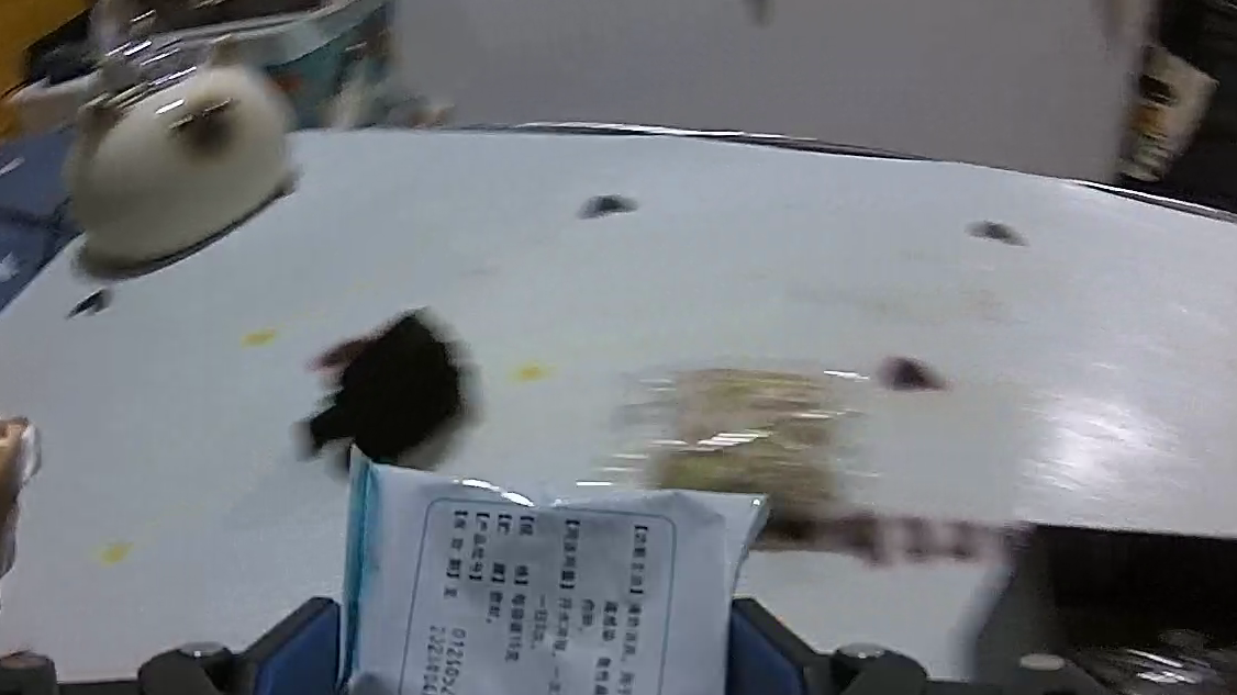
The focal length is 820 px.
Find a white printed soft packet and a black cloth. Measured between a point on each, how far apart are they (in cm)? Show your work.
White printed soft packet: at (549, 616), depth: about 12.3 cm
Black cloth: at (401, 385), depth: about 34.9 cm
Gap across the image: about 7.4 cm
Depth gap = 34.9 - 12.3 = 22.6 cm
Straight-line distance = sqrt(gap across the image^2 + depth gap^2) = sqrt(7.4^2 + 22.6^2) = 23.8 cm
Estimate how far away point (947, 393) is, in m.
0.36
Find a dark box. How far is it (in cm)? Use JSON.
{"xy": [1181, 594], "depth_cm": 22.4}
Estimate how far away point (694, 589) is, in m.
0.12
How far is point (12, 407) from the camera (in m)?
0.42
